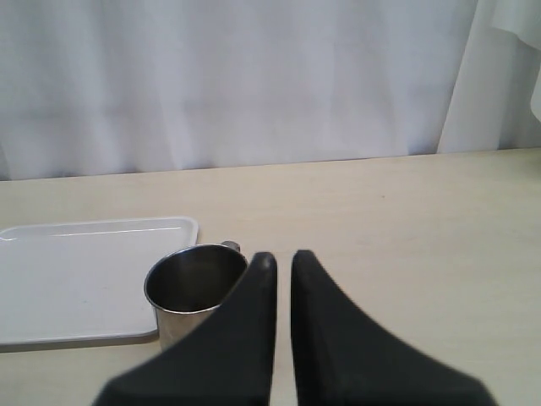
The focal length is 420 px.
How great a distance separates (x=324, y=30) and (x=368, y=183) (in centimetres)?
24.5

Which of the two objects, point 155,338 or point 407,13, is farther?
point 407,13

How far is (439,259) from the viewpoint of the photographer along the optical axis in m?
0.48

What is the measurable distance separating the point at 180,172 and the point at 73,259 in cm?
26.2

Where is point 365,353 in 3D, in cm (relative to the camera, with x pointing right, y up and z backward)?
(1.5, -2.6, -6.6)

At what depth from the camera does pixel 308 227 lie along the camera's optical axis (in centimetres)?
55.5

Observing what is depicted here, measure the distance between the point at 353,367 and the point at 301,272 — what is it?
0.04 meters

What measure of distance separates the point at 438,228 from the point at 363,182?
15.7 cm

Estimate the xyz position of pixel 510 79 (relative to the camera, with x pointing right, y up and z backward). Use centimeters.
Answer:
(39.9, 17.7, -69.9)

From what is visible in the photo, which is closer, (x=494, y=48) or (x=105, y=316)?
(x=105, y=316)

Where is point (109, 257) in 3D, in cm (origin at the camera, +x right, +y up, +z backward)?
(-19.5, -8.7, -51.0)

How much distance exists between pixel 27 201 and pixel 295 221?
42.1 cm

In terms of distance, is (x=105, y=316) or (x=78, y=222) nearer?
(x=105, y=316)

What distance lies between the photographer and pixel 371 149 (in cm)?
74.8

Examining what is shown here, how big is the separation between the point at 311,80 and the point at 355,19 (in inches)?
4.35

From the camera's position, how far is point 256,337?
7.1cm

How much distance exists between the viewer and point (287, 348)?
0.38m

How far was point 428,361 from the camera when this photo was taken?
64 mm

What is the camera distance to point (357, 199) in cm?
61.9

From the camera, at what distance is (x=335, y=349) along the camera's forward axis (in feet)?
0.22

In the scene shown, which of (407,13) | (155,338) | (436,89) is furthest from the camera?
(436,89)

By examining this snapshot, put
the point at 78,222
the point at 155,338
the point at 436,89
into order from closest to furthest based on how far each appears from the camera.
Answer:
the point at 155,338 → the point at 78,222 → the point at 436,89

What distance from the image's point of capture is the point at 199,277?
1.285 ft
